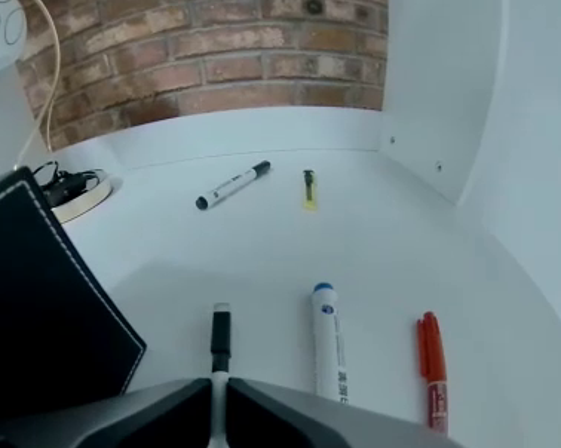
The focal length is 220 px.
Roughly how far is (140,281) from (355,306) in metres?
0.17

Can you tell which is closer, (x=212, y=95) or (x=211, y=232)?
(x=211, y=232)

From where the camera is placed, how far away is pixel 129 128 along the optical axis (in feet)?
1.18

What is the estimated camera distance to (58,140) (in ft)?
1.23

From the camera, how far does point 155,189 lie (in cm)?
30.7

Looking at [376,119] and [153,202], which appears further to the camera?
[376,119]

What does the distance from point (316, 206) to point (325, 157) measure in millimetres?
181

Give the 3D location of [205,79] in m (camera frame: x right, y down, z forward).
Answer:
(-0.135, -0.301, 0.415)

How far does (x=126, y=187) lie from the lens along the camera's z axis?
31.8cm

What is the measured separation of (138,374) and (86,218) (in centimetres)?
25.8

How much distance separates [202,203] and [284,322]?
0.17 metres

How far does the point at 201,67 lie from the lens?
400 mm

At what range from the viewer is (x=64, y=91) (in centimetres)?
32.8

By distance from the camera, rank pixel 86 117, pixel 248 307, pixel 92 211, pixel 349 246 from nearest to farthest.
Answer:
pixel 248 307
pixel 349 246
pixel 92 211
pixel 86 117

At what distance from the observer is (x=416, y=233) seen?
23.8 centimetres

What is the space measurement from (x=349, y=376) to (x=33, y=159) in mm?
579

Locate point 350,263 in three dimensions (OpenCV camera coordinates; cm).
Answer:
(6.1, 3.2, 19.2)

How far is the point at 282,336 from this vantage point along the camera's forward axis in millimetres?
130

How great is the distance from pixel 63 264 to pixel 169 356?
8.8cm

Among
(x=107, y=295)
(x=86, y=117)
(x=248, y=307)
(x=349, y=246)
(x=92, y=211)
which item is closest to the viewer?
(x=107, y=295)

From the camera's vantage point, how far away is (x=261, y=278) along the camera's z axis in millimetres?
171

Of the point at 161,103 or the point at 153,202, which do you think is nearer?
the point at 153,202

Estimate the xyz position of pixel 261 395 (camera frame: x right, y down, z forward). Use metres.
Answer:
(-0.004, 0.070, 0.076)
